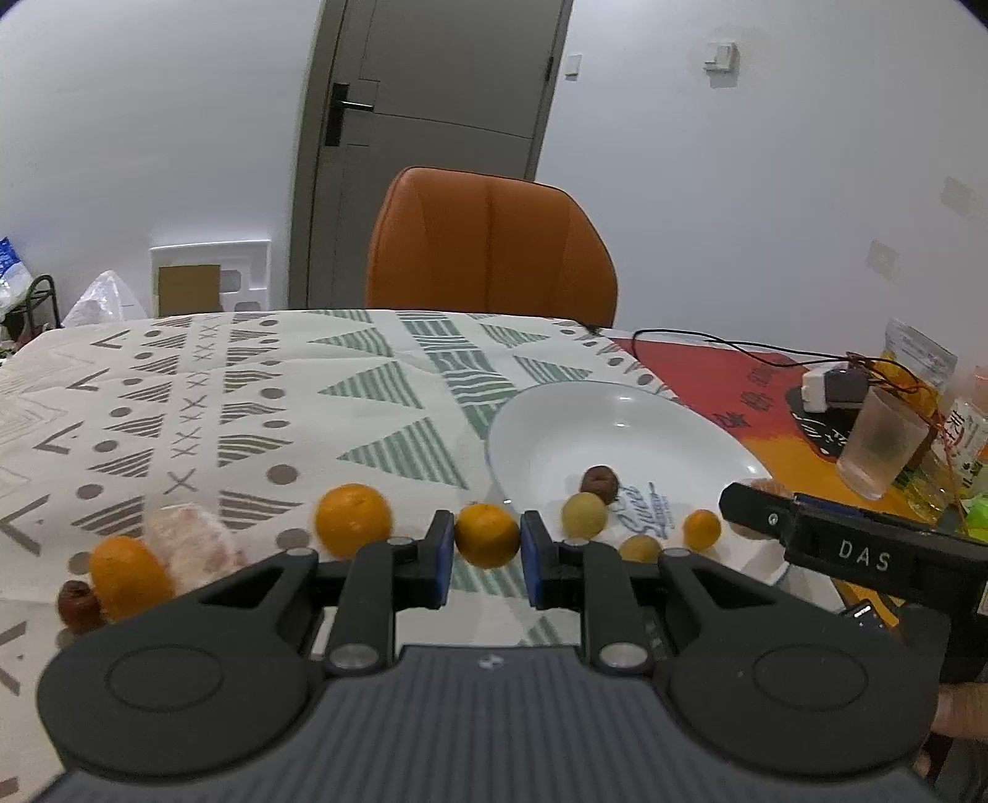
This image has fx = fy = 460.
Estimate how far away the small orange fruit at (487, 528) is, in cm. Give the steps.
Physical size: about 2.0 cm
Endpoints: (487, 504), (487, 569)
Apparent size = 569 - 504 = 65 px
Depth = focal length * physical size / apparent size = 460 * 2.0 / 65 = 14.2 cm
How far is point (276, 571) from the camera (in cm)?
8.6
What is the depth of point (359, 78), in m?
1.207
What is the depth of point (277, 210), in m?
1.364
